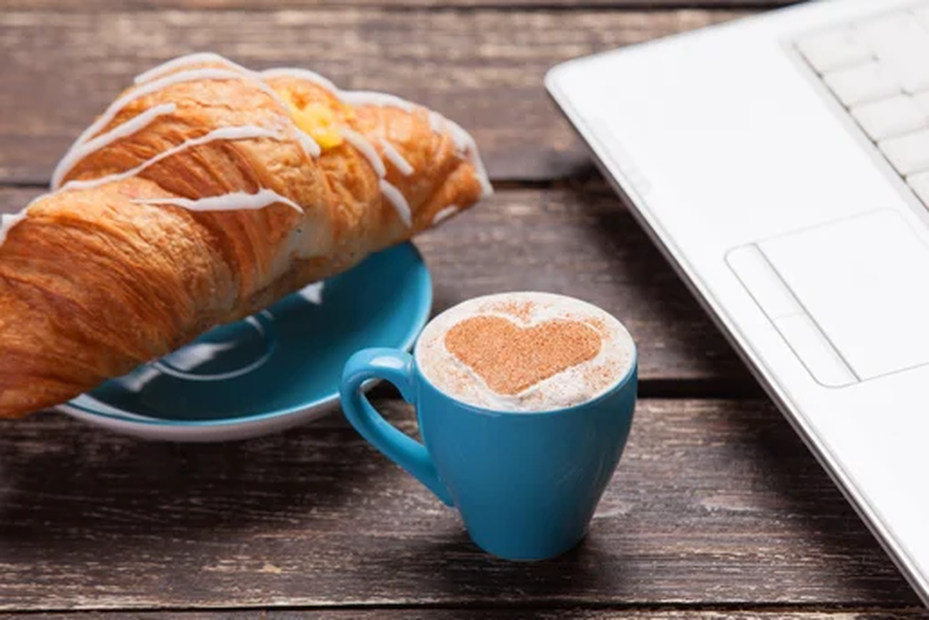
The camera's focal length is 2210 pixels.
Operator: farther from camera: the blue ceramic saucer than the heart shape in foam?
a) No b) Yes
Robot: b)
Operator: What is the distance between the heart shape in foam seen at <521, 350> and the blue coffee cup seen at <499, 456>, measured point to point?
a) 5 centimeters b) 3 centimeters
Robot: b)
Operator: Estimate the distance between the camera and the blue coffee cup.
a) 13 centimeters b) 60 centimeters c) 28 centimeters
Robot: b)
Operator: How far is the blue ceramic saucer seen at <269, 359> to pixel <524, 63>?
a) 13 centimeters b) 61 centimeters c) 22 centimeters d) 37 centimeters
Robot: c)
Operator: Please identify which of pixel <524, 63> and pixel <108, 341> is nearest the camera.
a) pixel <524, 63> b) pixel <108, 341>
Robot: b)
Operator: What distance separates pixel <802, 478> from the camera?
a) 10 centimeters b) 35 centimeters c) 67 centimeters d) 19 centimeters
Robot: c)
Operator: Give me the depth of pixel <157, 182>.
a) 68 centimeters b) 9 centimeters c) 34 centimeters d) 17 centimeters
Robot: a)
Operator: Not the pixel distance, the real one: how far is pixel <157, 182> from pixel <802, 478>?
a) 10 centimeters b) 22 centimeters
Robot: b)
